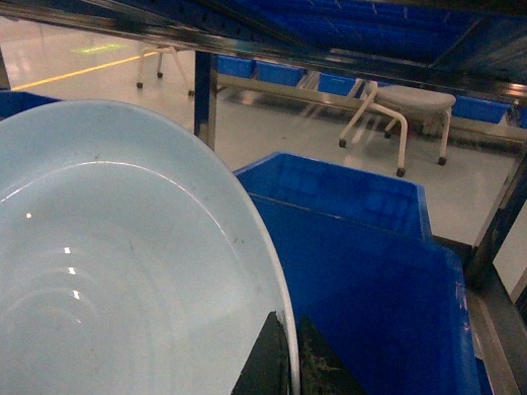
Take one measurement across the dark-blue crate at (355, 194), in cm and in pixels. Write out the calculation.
Physical size: about 32.6 cm
Endpoints: (248, 166), (427, 213)
Apparent size = sqrt((427 - 248)^2 + (213 - 166)^2) = 185 px
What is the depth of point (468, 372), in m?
0.28
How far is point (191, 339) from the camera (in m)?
0.12
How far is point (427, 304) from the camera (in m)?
0.44
